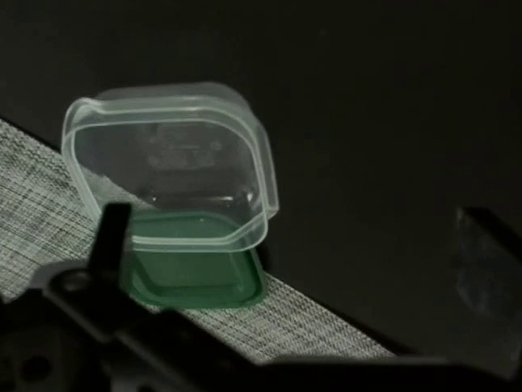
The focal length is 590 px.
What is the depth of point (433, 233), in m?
0.304
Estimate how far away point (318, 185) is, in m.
0.293
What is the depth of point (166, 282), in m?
0.371
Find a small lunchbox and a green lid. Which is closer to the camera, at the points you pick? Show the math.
Small lunchbox: at (174, 159), depth ≈ 29.2 cm
Green lid: at (191, 281), depth ≈ 36.6 cm
Comparison: 29.2 < 36.6
Closer to the camera: small lunchbox
